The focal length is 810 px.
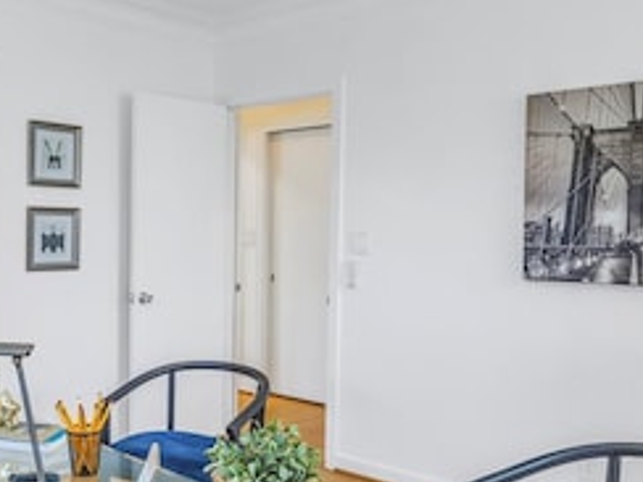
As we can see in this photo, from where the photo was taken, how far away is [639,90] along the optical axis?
3.46 m

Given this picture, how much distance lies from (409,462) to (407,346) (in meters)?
0.56

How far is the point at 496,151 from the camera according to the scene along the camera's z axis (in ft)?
12.5

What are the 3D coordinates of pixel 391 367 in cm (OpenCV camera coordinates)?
(31, 61, 409)

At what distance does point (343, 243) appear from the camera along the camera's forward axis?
166 inches

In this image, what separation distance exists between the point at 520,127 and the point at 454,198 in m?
0.40

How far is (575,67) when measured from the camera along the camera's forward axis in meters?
3.64

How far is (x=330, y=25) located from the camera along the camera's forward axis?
167 inches

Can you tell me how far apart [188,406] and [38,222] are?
131 centimetres

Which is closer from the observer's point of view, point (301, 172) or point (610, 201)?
point (610, 201)

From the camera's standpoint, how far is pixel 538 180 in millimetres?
3681

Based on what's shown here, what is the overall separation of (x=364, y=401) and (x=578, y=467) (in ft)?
3.25

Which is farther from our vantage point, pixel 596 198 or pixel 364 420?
pixel 364 420

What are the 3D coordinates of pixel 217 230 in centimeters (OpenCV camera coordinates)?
(-60, -6, 457)

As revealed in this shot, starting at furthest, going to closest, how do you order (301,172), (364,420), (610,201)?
1. (301,172)
2. (364,420)
3. (610,201)

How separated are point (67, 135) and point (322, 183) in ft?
8.24

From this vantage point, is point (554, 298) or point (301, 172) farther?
point (301, 172)

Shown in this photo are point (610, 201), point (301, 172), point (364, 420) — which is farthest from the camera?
point (301, 172)

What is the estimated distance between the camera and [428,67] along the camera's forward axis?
398 centimetres

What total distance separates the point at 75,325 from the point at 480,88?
2.18 metres

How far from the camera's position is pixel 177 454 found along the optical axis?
2.91 metres

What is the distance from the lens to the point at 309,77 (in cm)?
433

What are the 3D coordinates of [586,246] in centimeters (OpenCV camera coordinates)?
(100, 3, 356)
